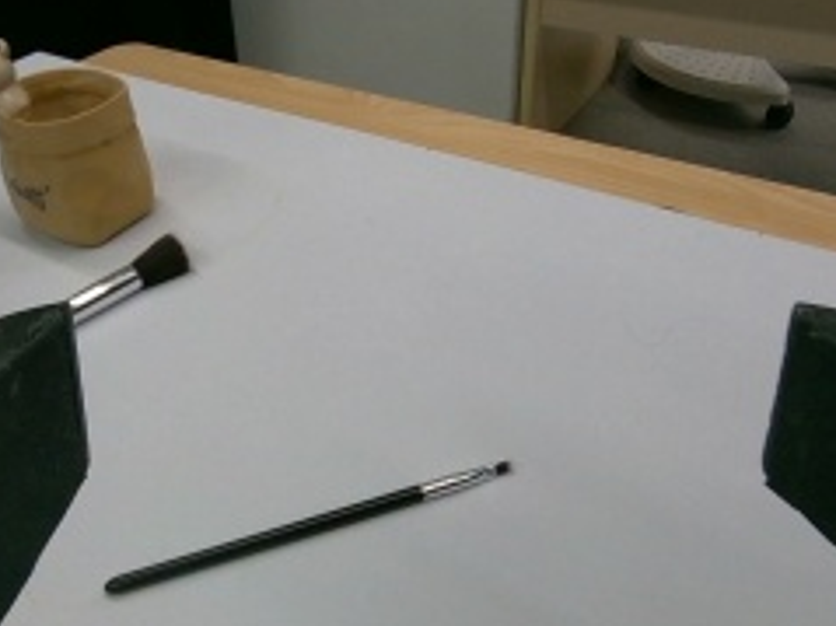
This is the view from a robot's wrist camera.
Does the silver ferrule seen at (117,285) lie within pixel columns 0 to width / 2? yes
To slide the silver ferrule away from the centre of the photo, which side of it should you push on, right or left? right
